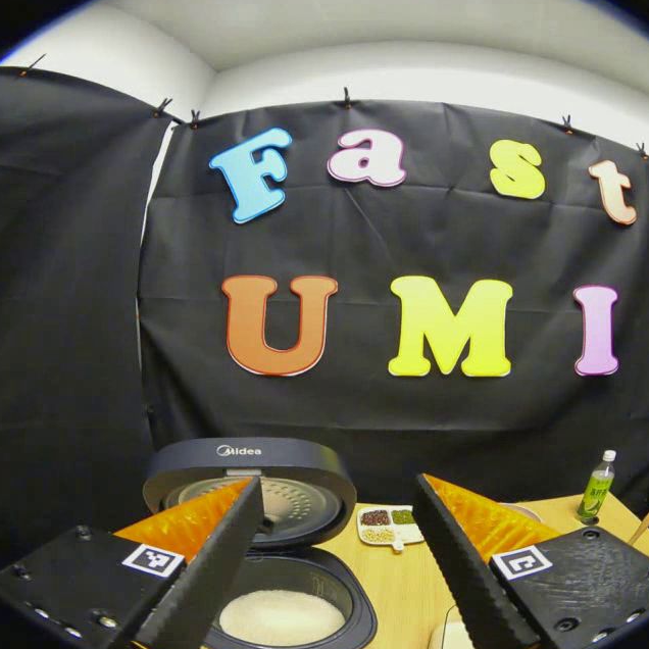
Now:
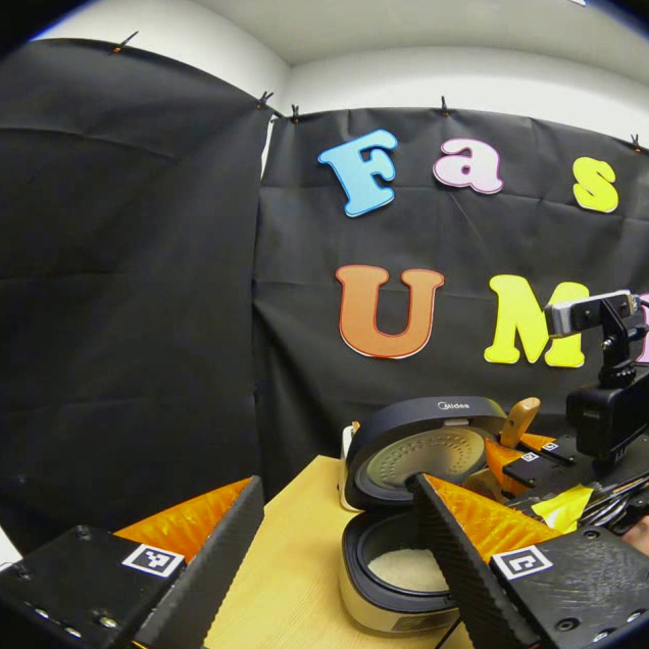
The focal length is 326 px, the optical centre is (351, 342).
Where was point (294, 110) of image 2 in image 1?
[194, 116]
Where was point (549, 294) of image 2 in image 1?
[463, 295]
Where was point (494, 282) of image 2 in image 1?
[396, 285]
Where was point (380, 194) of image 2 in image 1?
[269, 196]
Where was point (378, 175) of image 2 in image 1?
[268, 176]
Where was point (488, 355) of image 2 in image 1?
[392, 368]
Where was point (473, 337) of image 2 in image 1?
[375, 348]
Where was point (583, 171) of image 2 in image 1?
[502, 155]
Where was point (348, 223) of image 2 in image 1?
[236, 231]
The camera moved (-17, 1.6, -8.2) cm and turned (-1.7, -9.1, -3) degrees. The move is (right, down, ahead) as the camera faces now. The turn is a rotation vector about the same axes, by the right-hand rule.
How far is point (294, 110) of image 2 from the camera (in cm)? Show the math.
Match in image 1: (194, 116)
Lens distortion: too large to triangulate
Depth by eye ≈ 96.5 cm
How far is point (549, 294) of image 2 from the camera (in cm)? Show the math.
Match in image 1: (463, 295)
Lens distortion: too large to triangulate
Depth by eye ≈ 84.4 cm
